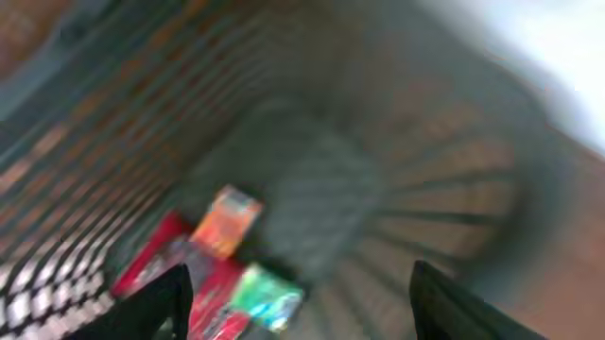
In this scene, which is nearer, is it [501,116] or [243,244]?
[243,244]

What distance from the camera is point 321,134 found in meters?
0.45

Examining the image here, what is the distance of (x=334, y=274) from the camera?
0.42 metres

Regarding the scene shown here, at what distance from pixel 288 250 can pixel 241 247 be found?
0.210 ft

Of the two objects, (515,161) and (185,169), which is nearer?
(185,169)

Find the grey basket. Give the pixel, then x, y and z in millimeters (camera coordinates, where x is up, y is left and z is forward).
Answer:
(425, 189), at (-27, -178, 450)

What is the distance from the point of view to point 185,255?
0.40 metres

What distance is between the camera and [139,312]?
0.223 ft

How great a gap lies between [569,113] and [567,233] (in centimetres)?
18.4

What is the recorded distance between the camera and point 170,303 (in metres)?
0.08

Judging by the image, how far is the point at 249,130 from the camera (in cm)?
43.6

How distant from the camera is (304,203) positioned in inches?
17.01

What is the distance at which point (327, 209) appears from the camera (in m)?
0.43

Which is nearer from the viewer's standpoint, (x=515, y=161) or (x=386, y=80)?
(x=386, y=80)

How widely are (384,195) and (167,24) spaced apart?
340 millimetres

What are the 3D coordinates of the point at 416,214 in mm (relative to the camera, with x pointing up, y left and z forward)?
(-63, -161, 442)

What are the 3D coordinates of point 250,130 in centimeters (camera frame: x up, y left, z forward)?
(5.7, 7.6, 43.8)

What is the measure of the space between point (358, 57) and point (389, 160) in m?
0.15
